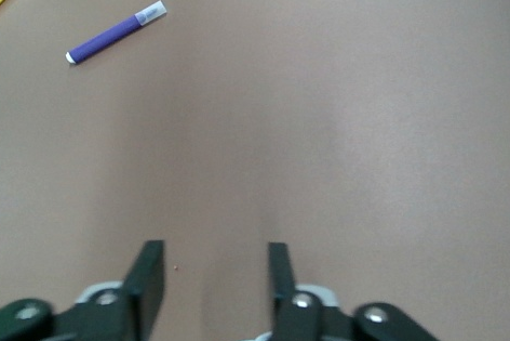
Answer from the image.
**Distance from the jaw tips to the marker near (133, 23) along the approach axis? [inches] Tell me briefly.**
The marker near (133, 23) is 13.8 inches ahead.

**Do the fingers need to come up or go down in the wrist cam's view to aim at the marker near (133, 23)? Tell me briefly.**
In the picture, up.

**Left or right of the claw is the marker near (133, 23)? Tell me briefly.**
From what I can see, left.

